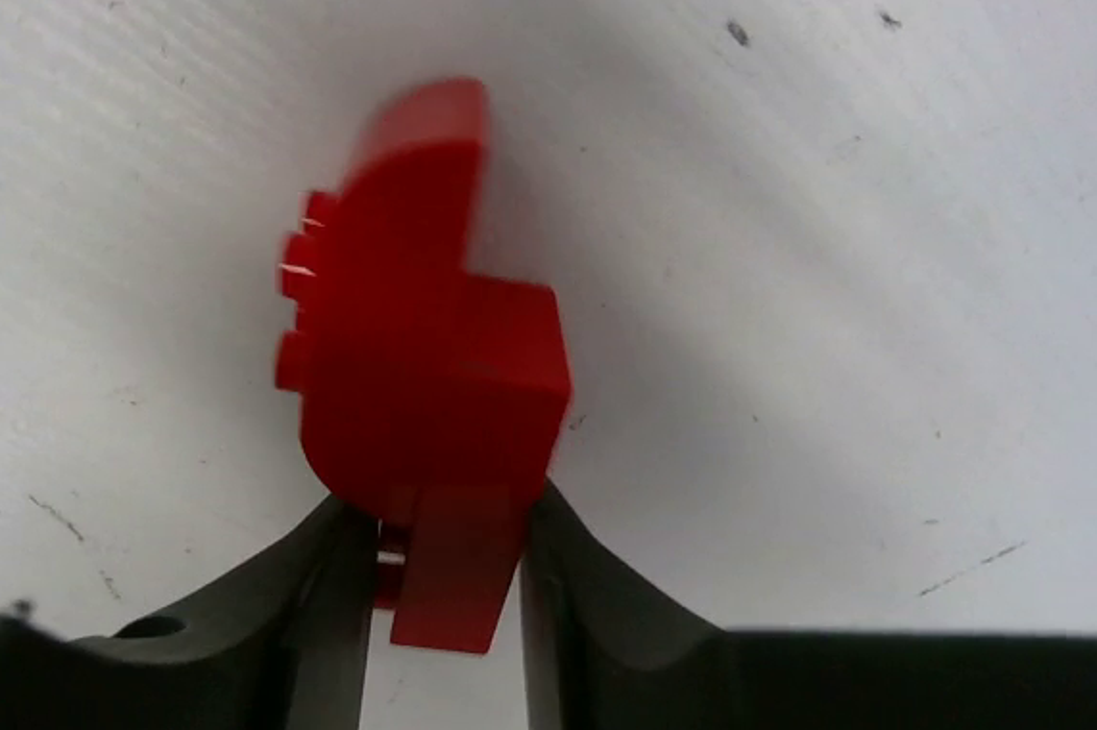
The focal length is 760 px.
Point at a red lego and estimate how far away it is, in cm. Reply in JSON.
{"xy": [429, 367], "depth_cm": 10.5}
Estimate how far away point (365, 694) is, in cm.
20.5
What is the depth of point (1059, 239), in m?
0.130
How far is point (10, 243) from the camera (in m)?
0.126
